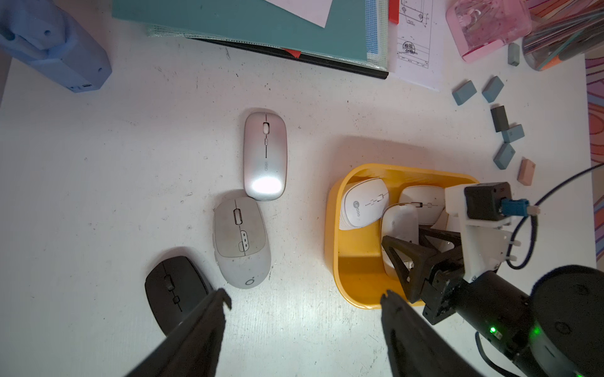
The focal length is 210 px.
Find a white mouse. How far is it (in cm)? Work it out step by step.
Position in the image: (242, 250)
Opposite edges: (231, 199), (249, 287)
Span in the image = sqrt((249 - 231)^2 + (287 - 199)^2) = 90 px
Actual span: about 10.5 cm
Depth = focal length * actual span / span in the image = 210 * 10.5 / 90 = 24.5 cm
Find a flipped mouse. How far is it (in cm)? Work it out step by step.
Position in the image: (265, 135)
Opposite edges: (265, 112), (265, 200)
Span in the image = 200 - 112 = 88 px
Actual span: about 10.9 cm
Depth = focal length * actual span / span in the image = 210 * 10.9 / 88 = 26.0 cm
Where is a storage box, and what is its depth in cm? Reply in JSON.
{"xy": [353, 249], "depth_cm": 31.8}
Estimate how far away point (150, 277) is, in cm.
23.9
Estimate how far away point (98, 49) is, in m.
0.232
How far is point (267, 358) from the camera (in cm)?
27.9
